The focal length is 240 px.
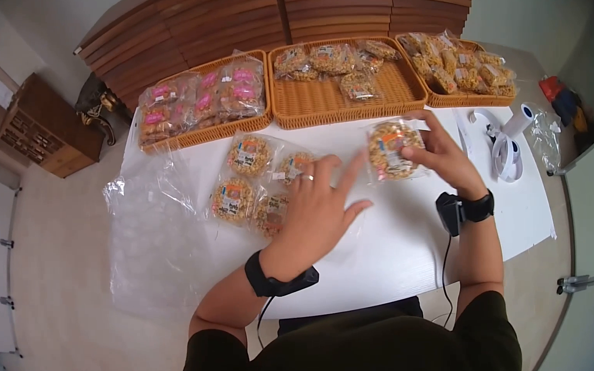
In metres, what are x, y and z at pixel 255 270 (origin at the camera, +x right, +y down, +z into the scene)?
(-0.050, 0.105, 0.280)

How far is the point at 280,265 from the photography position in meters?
0.274

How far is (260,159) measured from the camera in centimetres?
42.6

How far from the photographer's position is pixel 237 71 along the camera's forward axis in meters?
0.492

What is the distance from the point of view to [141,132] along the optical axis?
1.558ft

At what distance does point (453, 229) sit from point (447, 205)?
1.85 inches

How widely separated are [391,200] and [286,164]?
0.685ft

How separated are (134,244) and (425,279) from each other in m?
0.593

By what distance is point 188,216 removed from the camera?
1.442 ft

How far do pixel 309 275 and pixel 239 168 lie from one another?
22.8 centimetres

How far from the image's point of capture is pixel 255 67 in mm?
516

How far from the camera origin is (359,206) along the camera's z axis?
297mm

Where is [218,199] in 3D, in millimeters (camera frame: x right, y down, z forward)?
(-141, 25, 410)

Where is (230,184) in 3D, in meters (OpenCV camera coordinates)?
(-0.118, -0.001, 0.417)

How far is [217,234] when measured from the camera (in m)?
0.431

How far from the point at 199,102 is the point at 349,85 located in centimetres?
33.8

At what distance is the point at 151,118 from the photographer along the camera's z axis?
480 mm

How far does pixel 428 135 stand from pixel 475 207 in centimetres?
12.3
